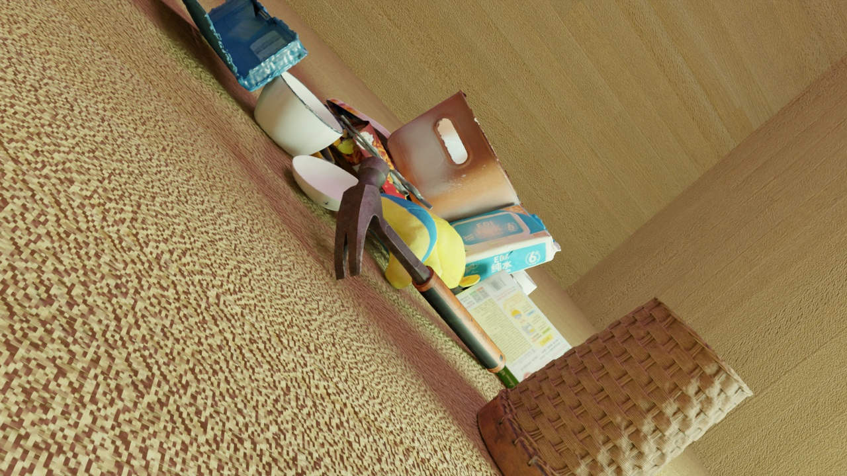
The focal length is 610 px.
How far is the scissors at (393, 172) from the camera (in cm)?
77.9
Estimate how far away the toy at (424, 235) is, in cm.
80.5
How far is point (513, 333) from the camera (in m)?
0.83
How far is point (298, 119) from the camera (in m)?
0.75
